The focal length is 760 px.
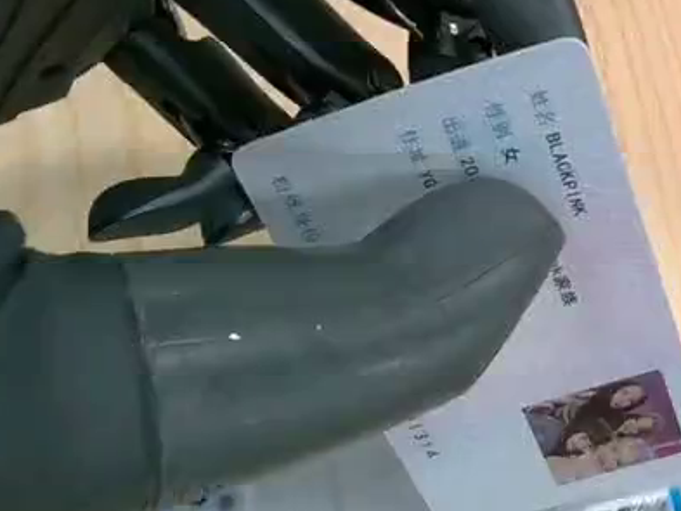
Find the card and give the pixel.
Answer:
(569, 343)

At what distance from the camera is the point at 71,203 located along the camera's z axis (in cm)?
21.6

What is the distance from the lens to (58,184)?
0.713 feet

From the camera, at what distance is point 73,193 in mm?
217

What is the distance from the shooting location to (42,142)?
220 mm
